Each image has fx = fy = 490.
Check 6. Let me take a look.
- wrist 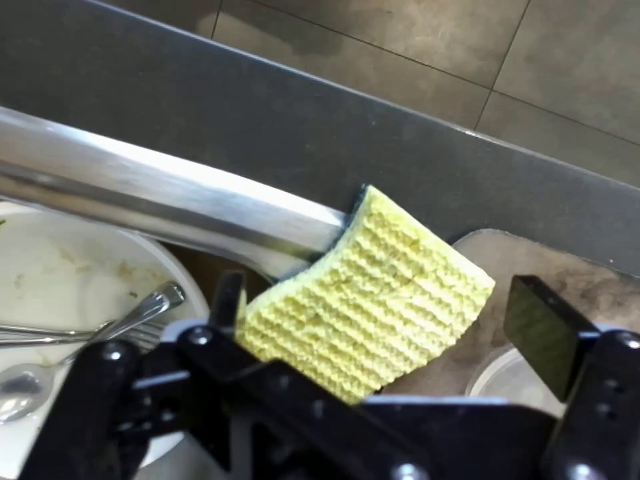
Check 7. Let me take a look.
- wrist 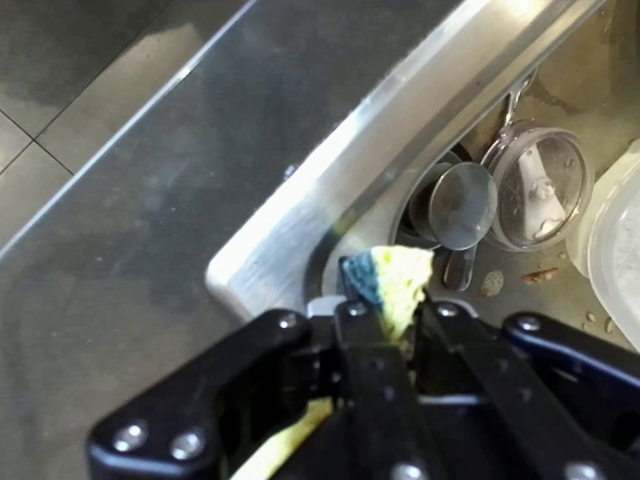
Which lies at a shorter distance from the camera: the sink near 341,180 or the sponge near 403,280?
the sponge
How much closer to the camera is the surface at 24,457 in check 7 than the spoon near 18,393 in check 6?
159 millimeters
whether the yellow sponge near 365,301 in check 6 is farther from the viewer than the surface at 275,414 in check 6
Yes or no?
yes
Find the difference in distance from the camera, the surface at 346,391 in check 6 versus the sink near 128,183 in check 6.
around 29 millimeters
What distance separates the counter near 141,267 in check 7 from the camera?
around 163 millimeters
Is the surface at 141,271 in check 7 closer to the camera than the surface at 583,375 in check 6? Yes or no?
no
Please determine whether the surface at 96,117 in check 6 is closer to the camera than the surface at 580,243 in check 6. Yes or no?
yes
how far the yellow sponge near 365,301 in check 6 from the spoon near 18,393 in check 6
around 271 millimeters
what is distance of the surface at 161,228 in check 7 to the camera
around 162 millimeters
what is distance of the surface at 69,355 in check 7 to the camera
around 164 millimeters
